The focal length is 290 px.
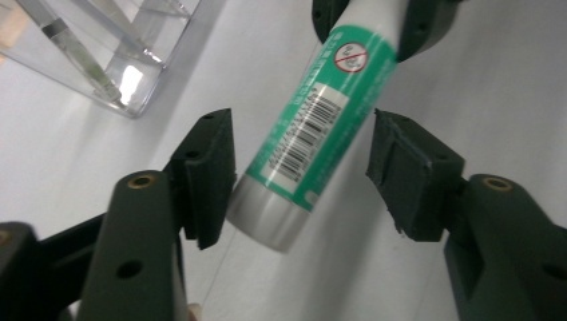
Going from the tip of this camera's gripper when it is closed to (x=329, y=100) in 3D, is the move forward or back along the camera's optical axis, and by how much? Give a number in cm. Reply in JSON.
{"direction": "back", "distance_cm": 2.1}

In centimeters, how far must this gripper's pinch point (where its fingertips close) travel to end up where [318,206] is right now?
4.9

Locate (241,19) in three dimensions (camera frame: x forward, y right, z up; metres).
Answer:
(0.195, -0.028, 0.095)

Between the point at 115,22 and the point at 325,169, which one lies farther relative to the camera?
the point at 115,22

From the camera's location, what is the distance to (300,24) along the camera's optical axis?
179 millimetres

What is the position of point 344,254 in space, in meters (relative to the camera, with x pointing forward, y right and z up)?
(0.136, 0.028, -0.044)

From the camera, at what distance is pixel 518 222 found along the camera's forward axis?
61mm

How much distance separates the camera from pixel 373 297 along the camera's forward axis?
0.418 feet

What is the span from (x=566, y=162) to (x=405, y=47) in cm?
9.0

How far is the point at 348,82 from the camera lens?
87 mm

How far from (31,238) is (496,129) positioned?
0.552 feet

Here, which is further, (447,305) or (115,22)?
(115,22)

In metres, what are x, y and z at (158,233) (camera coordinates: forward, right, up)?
(0.062, -0.027, -0.015)

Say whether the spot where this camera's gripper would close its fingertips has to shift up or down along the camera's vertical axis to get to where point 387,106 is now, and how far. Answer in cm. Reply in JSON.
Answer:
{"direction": "up", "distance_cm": 2.3}

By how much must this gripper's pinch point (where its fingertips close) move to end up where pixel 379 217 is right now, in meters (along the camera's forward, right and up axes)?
(0.028, 0.040, -0.031)

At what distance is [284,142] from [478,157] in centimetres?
9.6

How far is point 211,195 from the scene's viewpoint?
3.27 inches

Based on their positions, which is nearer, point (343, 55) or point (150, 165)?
point (343, 55)

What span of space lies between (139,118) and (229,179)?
0.134 meters

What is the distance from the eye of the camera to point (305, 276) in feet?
0.457

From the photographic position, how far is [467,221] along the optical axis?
6.9 cm

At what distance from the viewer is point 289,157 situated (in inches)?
3.40

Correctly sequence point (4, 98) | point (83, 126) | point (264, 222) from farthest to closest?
1. point (4, 98)
2. point (83, 126)
3. point (264, 222)

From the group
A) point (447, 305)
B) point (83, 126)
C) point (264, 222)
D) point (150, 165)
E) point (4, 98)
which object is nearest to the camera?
point (264, 222)

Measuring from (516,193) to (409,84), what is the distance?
91 mm

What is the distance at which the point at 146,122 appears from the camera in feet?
0.647

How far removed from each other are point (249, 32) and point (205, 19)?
4.1 cm
